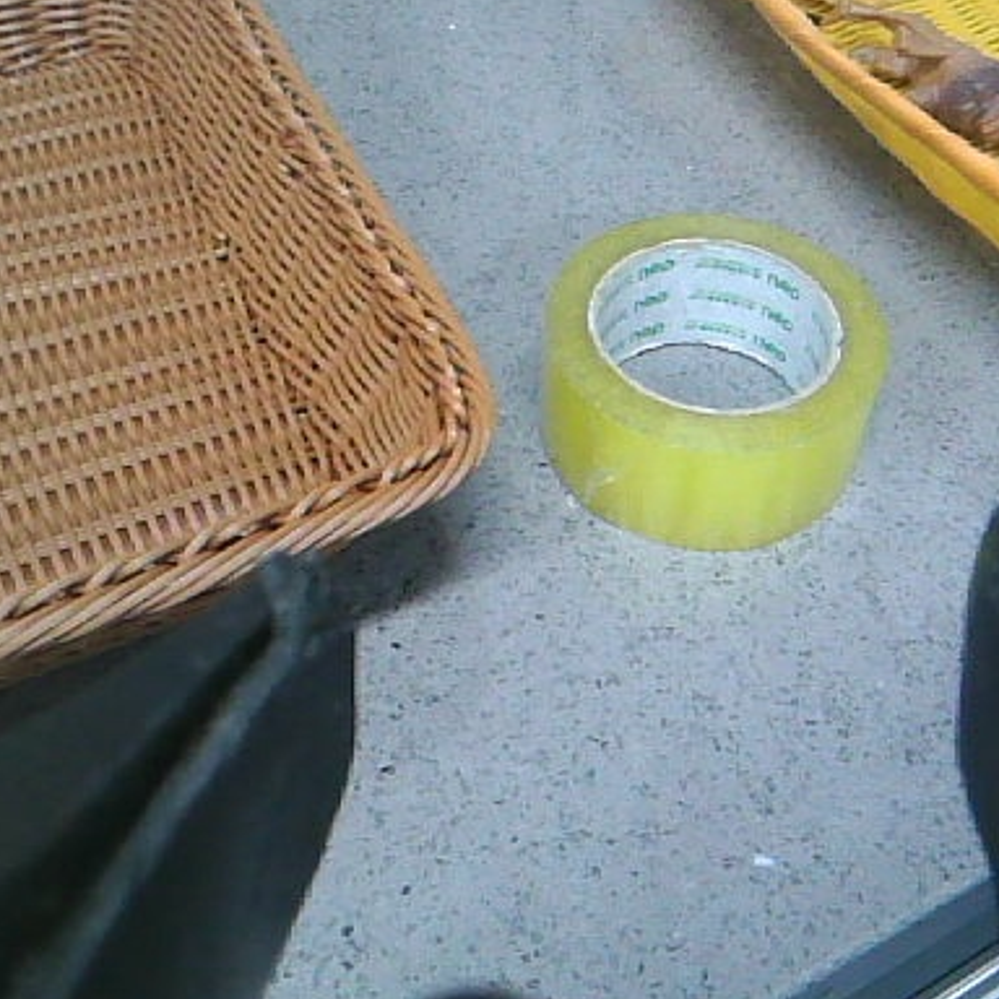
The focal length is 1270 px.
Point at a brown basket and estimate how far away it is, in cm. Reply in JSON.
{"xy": [162, 355], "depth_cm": 41.3}
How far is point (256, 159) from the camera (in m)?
0.44
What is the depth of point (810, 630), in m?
0.39
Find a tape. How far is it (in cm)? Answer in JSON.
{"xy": [695, 477], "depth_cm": 37.7}
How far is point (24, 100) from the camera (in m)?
0.50
